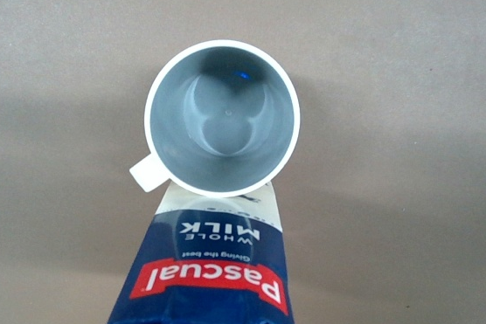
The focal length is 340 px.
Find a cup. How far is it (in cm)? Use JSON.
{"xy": [222, 117], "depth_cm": 26.8}
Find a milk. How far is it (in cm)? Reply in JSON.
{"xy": [209, 283], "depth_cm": 11.4}
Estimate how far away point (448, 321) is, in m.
0.323
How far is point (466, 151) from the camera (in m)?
0.270
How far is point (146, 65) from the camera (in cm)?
25.8
